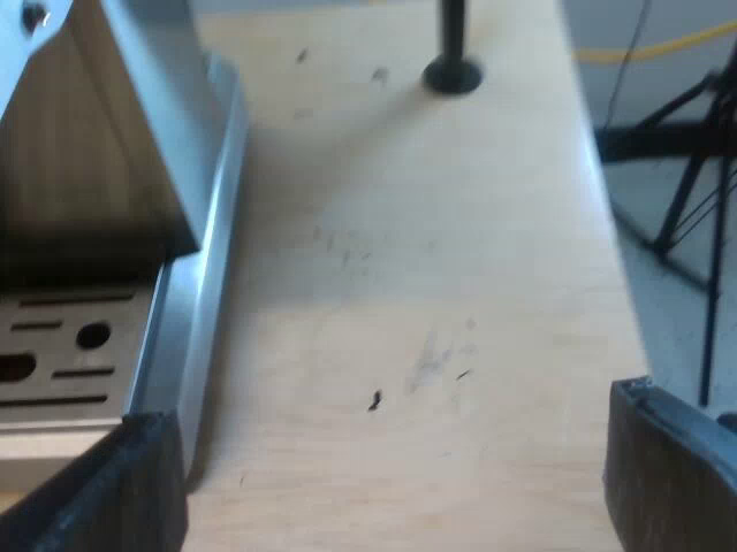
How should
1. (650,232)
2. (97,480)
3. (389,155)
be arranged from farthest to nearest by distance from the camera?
(650,232) > (389,155) > (97,480)

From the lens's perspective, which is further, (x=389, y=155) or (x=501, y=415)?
(x=389, y=155)

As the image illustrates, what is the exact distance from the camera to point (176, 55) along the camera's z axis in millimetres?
415

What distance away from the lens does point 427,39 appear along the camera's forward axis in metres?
0.63

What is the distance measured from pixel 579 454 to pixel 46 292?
32.0 cm

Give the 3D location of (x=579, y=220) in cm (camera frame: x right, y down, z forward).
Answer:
(14.2, -4.9, 49.8)

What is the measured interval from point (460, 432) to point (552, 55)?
361 millimetres

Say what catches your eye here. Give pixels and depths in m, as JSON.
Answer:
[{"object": "black round-footed post", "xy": [451, 64], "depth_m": 0.581}]

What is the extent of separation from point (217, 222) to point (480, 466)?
0.727 feet

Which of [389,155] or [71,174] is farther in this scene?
[389,155]

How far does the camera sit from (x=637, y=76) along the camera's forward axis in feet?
4.58

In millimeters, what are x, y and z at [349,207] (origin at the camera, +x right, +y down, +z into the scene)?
(-22, -60, 519)

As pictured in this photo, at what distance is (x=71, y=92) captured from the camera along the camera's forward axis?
1.128ft

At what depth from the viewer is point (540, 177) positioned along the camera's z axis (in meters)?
0.53

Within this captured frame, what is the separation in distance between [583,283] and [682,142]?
49.31 inches

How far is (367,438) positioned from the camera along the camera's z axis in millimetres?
410

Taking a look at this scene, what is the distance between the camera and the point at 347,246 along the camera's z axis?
1.630ft

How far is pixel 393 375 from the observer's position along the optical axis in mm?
434
